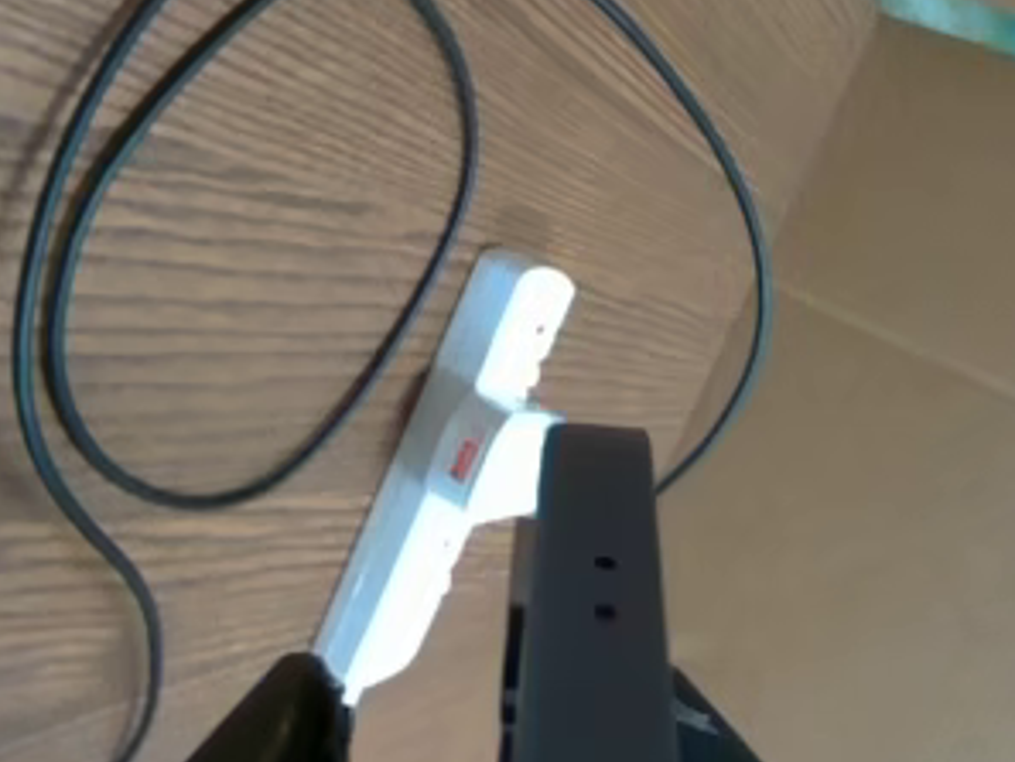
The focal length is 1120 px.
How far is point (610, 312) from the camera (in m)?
0.624
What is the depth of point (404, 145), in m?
0.399
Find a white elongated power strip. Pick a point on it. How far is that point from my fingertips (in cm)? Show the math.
Where the fingertips would meet: pixel (477, 708), depth ≈ 9.5 cm
White elongated power strip: pixel (459, 483), depth ≈ 45.5 cm
Forward = object depth − fingertip depth = 45.5 − 9.5 = 36.0 cm
Right of the fingertips ≈ -1.1 cm
Down from the fingertips ≈ 3.5 cm
Total distance = √(forward² + right² + down²) = √(36.0² + (-1.1)² + 3.5²) = 36.2 cm
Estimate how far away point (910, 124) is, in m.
0.784
